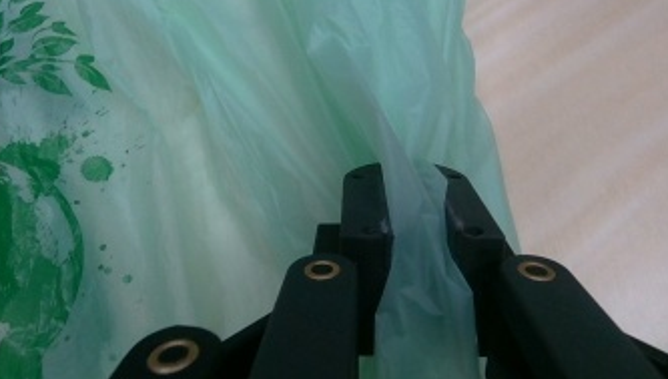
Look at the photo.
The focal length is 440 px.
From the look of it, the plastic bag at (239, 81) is 13.1 cm from the camera.
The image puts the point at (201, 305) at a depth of 9.6 cm.
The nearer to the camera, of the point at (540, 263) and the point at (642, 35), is the point at (540, 263).
